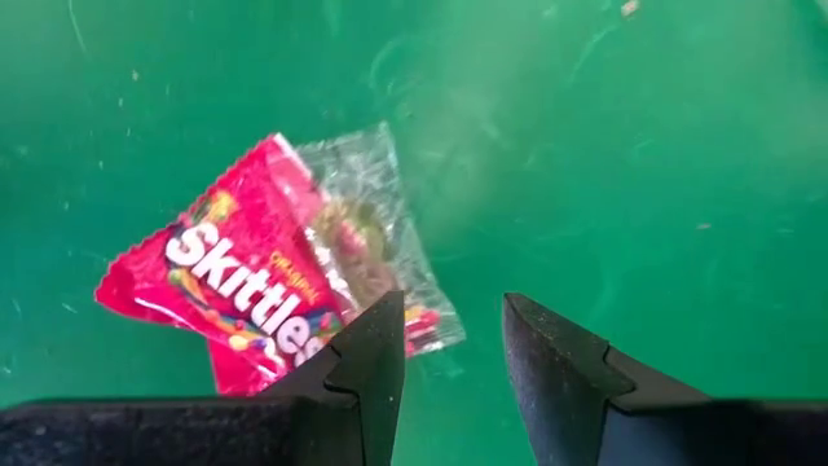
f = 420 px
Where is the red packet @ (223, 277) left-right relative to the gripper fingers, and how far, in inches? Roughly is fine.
3 in left.
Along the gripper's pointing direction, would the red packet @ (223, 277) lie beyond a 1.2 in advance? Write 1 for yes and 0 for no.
0
